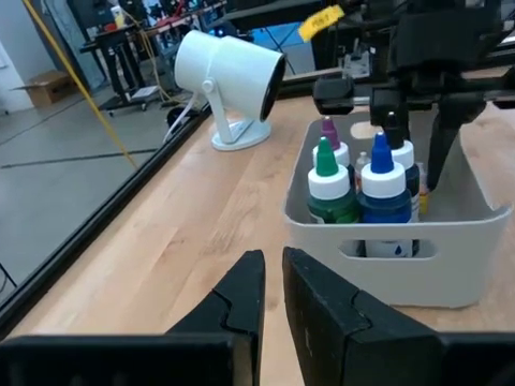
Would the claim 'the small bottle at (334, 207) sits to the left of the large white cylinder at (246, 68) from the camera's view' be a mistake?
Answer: Yes
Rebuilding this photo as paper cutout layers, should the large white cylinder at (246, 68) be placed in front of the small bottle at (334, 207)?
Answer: No
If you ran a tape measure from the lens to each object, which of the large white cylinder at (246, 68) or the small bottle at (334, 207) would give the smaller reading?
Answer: The small bottle
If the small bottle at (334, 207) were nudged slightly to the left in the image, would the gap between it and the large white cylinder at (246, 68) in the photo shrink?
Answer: Yes
